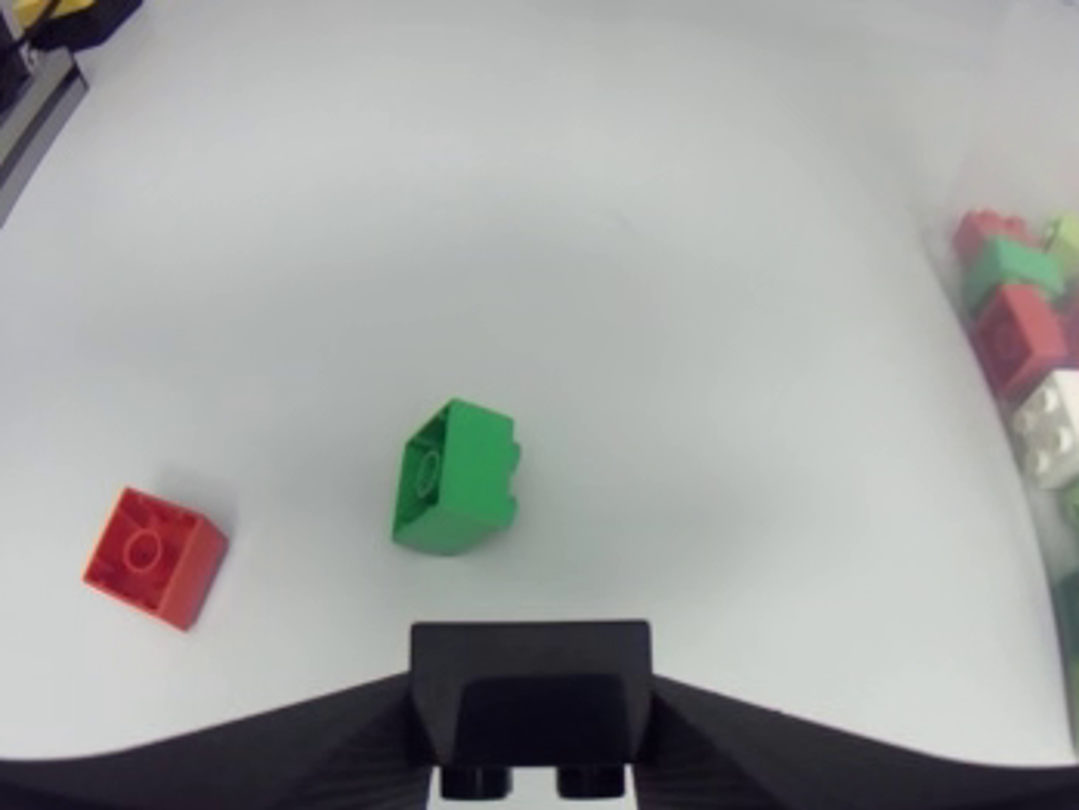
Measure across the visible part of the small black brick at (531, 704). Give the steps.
True size ≈ 2.0 cm
Edge pixels: (531, 622), (531, 765)
Size in pixels = 765 - 622 = 143 px
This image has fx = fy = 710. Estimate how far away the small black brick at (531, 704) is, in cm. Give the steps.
Distance = focal length * true size / size in pixels = 710 * 2.0 / 143 = 9.9 cm
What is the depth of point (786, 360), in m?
0.231
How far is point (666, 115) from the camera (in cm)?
28.9
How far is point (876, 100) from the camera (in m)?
0.308
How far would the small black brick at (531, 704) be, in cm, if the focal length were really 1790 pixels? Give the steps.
Distance = focal length * true size / size in pixels = 1790 * 2.0 / 143 = 25.0 cm
